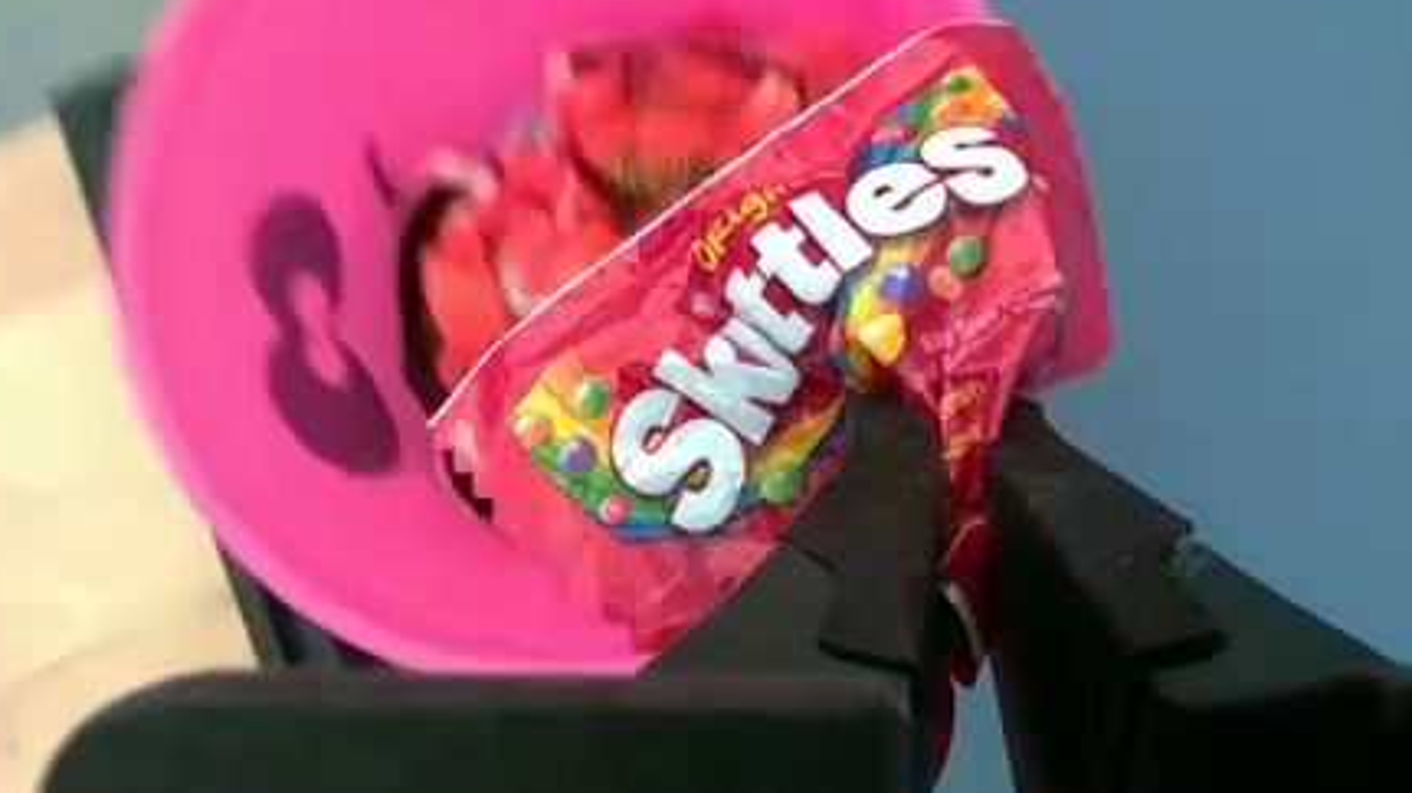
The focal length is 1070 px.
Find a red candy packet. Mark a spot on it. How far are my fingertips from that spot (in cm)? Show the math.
Where the fingertips would meet: pixel (952, 471), depth: about 11.0 cm
Red candy packet: pixel (869, 263), depth: about 10.5 cm
Ahead = object depth - fingertip depth = 10.5 - 11.0 = -0.5 cm
Right of the fingertips: about -0.9 cm
Down from the fingertips: about -2.1 cm
Total distance = sqrt(ahead^2 + right^2 + down^2) = sqrt((-0.5)^2 + (-0.9)^2 + (-2.1)^2) = 2.3 cm
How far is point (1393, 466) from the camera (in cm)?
26.2
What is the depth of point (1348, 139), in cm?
27.2
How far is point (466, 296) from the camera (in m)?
0.207
